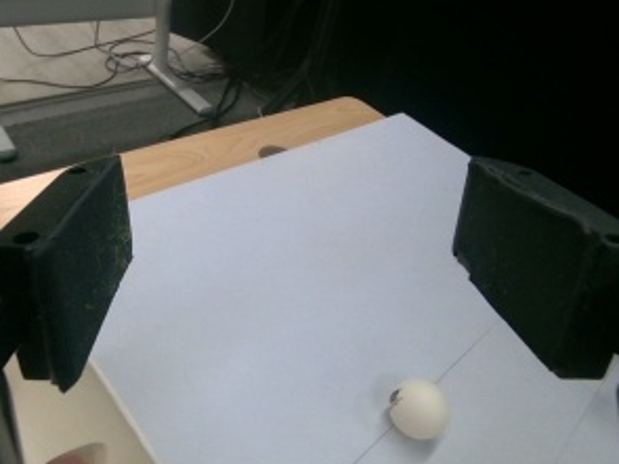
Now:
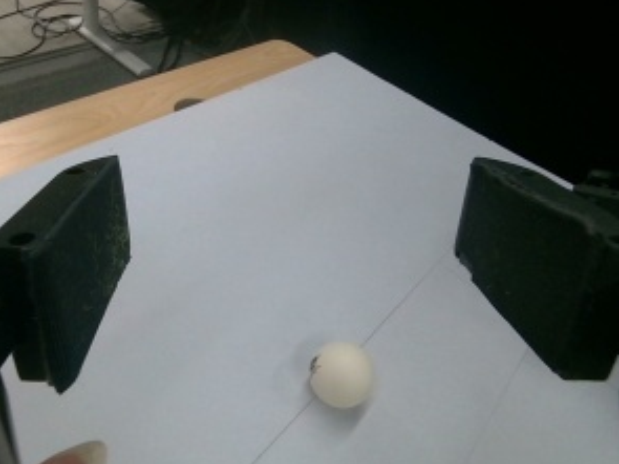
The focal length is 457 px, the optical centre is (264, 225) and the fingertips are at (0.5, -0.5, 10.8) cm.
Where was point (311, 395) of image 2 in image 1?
[389, 425]
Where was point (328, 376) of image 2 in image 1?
[409, 409]
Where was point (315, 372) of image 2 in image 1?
[396, 404]
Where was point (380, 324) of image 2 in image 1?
[450, 367]
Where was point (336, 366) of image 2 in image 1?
[416, 400]
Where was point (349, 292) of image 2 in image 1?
[421, 336]
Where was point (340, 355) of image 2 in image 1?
[420, 390]
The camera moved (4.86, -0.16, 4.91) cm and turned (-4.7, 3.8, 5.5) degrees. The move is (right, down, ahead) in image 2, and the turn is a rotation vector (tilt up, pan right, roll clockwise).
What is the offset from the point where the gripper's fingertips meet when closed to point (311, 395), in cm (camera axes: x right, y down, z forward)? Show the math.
Same point in image 1: (389, 425)
Lens distortion: small
Corrected for the turn = (389, 425) rotated by (4.7, -3.8, -5.5) degrees = (370, 368)
Shift in x = 370 - 311 = 59 px
Pixels from centre = 370 - 264 = 106 px
Depth = (focal length × move right - pixels from centre × move ahead) / shift = (457 × 4.86 - 106 × 4.91) / 59 = (2221.02 - 520.46) / 59 = 1700.56 / 59 = 28.8 cm
Right of the camera = (x - centre x) × depth / focal length = (311 - 264) × 28.8 / 457 = 3.0 cm
Down from the camera = (y - centre y) × depth / focal length = (395 - 225) × 28.8 / 457 = 10.7 cm
Offset = (right, down, depth) - fingertips = (3.0, 10.7, 28.8) - (0.5, -0.5, 10.8) = (2.5, 11.2, 18.0) cm
Would the fingertips close on that exact spot? no
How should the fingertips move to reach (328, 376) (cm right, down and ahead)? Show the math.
Same point in image 1: (409, 409)
Lens distortion: small
Corrected for the turn = (409, 409) rotated by (4.7, -3.8, -5.5) degrees = (387, 351)
Shift in x = 387 - 328 = 59 px
Pixels from centre = 387 - 264 = 123 px
Depth = (focal length × move right - pixels from centre × move ahead) / shift = (457 × 4.86 - 123 × 4.91) / 59 = (2221.02 - 603.93) / 59 = 1617.09 / 59 = 27.4 cm
Right of the camera = (x - centre x) × depth / focal length = (328 - 264) × 27.4 / 457 = 3.8 cm
Down from the camera = (y - centre y) × depth / focal length = (376 - 225) × 27.4 / 457 = 9.1 cm
Offset = (right, down, depth) - fingertips = (3.8, 9.1, 27.4) - (0.5, -0.5, 10.8) = (3.3, 9.6, 16.6) cm
Would the fingertips close on that exact spot? no
